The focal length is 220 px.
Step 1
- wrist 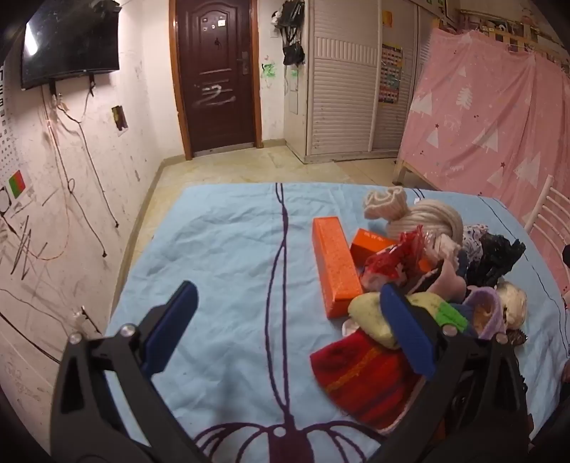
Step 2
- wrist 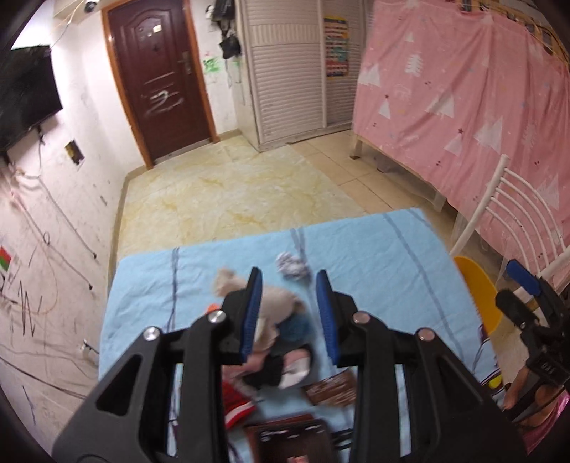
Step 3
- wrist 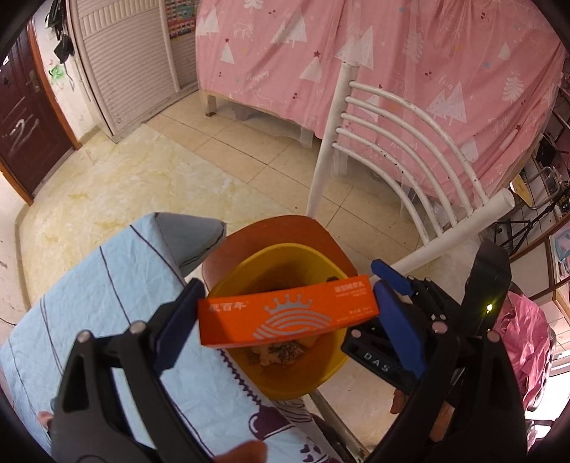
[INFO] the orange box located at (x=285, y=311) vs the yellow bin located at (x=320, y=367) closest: The orange box
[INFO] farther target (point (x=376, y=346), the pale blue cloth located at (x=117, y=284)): The pale blue cloth located at (x=117, y=284)
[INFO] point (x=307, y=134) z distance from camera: 116 cm
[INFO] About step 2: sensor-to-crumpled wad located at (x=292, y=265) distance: 29 cm
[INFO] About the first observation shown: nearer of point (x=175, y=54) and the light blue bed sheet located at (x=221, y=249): The light blue bed sheet located at (x=221, y=249)
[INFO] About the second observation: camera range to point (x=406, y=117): 119 cm
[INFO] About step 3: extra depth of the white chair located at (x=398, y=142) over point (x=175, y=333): 25 cm
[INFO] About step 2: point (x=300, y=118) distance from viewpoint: 199 cm
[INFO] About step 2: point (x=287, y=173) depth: 177 cm
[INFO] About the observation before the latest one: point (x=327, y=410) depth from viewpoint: 17 cm
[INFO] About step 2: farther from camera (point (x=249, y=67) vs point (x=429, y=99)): Point (x=249, y=67)
